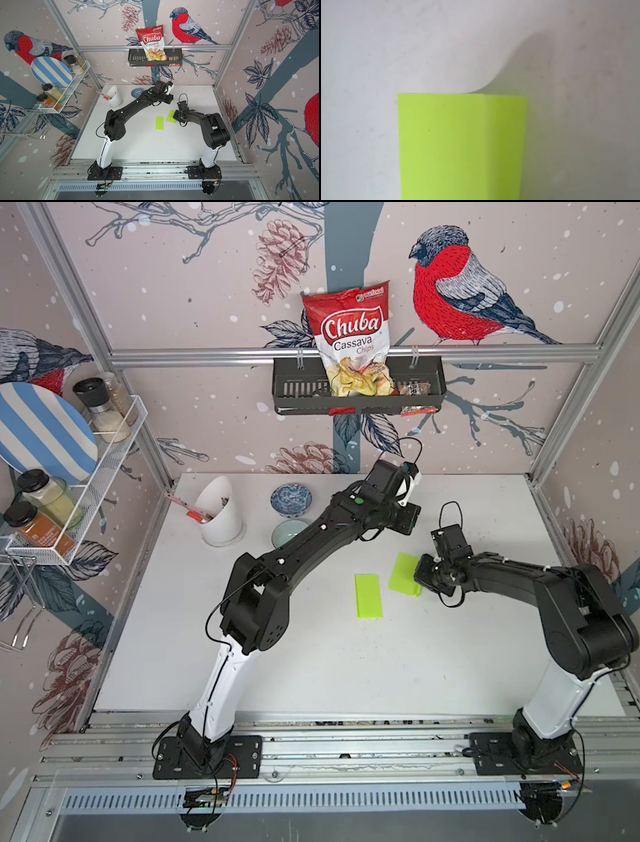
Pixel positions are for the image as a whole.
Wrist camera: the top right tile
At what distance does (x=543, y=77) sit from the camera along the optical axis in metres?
0.084

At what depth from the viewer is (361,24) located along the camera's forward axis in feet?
0.440

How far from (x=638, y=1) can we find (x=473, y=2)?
0.212ft

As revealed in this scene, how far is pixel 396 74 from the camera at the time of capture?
0.398ft

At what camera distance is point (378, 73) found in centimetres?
12.8

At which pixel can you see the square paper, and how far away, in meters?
[444, 183], 0.103 meters

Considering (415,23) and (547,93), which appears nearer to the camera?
(547,93)

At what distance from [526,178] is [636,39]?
0.215 feet

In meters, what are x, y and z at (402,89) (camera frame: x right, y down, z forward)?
(-0.042, -0.005, 0.119)

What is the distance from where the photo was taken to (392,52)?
0.400 feet

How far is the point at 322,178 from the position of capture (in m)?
0.161

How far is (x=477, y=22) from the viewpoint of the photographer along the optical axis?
97mm

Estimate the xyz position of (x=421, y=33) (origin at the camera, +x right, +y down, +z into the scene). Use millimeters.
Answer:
(-29, -31, 112)

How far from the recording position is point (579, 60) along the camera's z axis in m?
0.078

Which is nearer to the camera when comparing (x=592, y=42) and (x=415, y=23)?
(x=592, y=42)

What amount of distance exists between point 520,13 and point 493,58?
2.0 centimetres

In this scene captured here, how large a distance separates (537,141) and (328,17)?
0.154m

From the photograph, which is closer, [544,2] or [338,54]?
[544,2]
